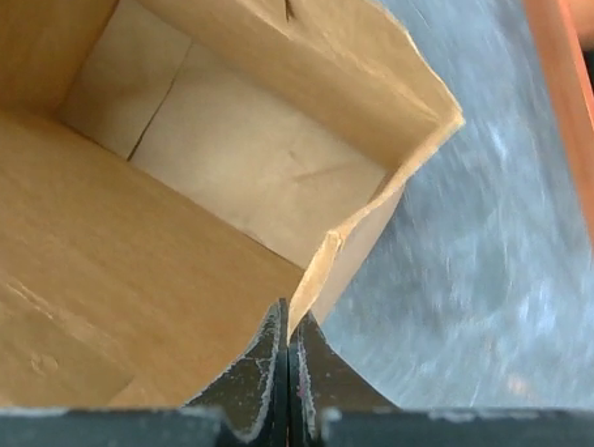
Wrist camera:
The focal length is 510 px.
> What's the z-distance of pixel <355, 352> from the camera?
a: 20.4 centimeters
b: 42.7 centimeters
b
> Say the depth of pixel <473, 99>.
a: 19.9 centimeters
b: 9.4 centimeters
c: 42.1 centimeters
d: 4.5 centimeters
c
> Give the range difference of pixel <470, 8> relative to pixel <51, 369>.
a: 42.8 centimeters
b: 24.0 centimeters
b
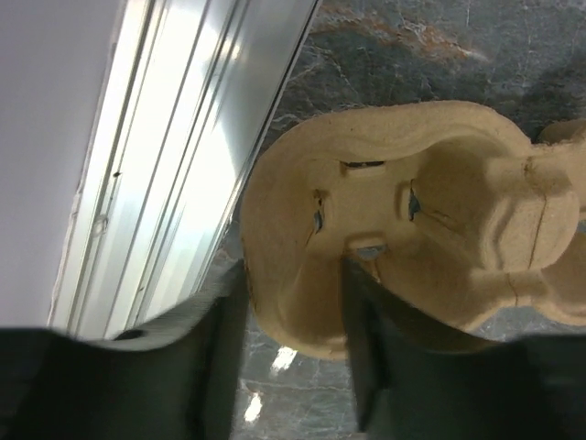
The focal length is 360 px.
> What's the z-distance of pixel <356, 313> from the camera?
a: 3.5 centimeters
b: 10.9 centimeters
c: 6.2 centimeters
b
> Say the depth of pixel <244, 129>.
a: 29.0 centimeters
b: 15.4 centimeters
b
> Give the range difference of pixel <163, 115> relative to pixel <256, 180>.
a: 6.2 centimeters
b: 3.4 centimeters
b
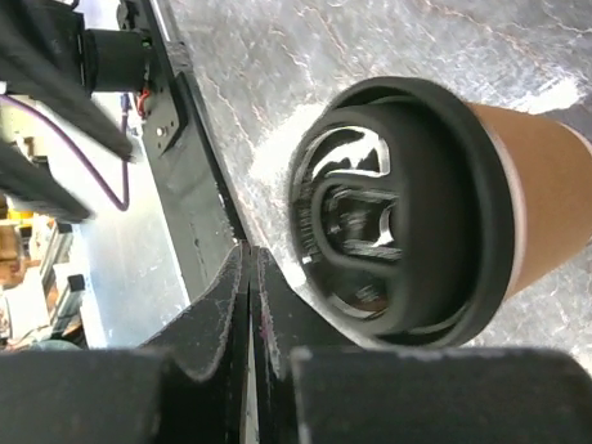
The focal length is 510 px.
> What's the z-distance of pixel <212, 238> from the camera?
a: 45.5 centimeters
b: 29.3 centimeters
a
> Say the depth of pixel <408, 260>.
a: 13.3 centimeters
b: 6.4 centimeters
c: 57.7 centimeters
d: 27.7 centimeters
a
> Give the range difference of pixel <332, 41> relative to pixel <342, 429>.
a: 40.9 centimeters
b: 27.1 centimeters
b
